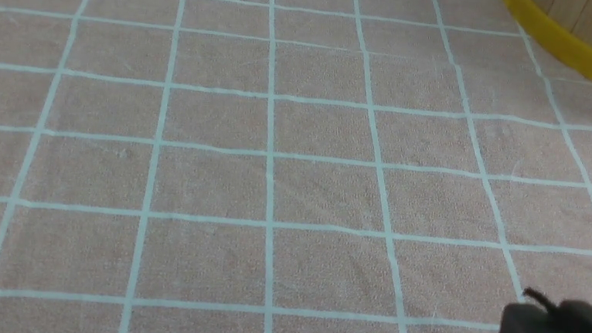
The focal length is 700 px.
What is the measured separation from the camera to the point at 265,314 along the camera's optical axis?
0.238m

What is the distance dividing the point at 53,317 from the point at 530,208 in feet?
0.635

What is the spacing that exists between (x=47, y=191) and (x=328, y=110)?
0.130 meters

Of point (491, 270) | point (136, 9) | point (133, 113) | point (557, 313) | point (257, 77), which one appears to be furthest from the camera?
point (136, 9)

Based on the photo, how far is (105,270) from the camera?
0.790 ft

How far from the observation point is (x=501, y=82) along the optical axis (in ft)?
1.176

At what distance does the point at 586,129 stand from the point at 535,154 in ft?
0.127

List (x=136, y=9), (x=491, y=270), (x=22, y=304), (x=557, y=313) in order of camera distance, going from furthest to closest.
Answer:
(x=136, y=9), (x=491, y=270), (x=22, y=304), (x=557, y=313)

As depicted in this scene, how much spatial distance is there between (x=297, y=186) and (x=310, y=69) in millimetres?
79

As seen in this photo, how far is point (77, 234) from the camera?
0.250m

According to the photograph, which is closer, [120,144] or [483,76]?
[120,144]

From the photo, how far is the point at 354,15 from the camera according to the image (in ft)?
1.264

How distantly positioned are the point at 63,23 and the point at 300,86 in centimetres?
12.0

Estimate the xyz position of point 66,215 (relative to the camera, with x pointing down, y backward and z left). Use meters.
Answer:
(0.018, -0.255, 0.085)

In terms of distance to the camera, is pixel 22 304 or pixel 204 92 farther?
pixel 204 92

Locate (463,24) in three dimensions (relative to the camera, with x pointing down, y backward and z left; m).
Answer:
(-0.080, -0.396, -0.093)

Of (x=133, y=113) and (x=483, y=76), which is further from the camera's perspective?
(x=483, y=76)

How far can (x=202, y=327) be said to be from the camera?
0.756 feet

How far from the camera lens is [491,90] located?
1.151ft

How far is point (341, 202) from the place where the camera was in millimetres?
282

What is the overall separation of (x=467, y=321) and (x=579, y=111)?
154 millimetres

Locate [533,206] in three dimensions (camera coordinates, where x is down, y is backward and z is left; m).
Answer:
(0.017, -0.298, -0.100)

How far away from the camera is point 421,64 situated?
1.167 ft
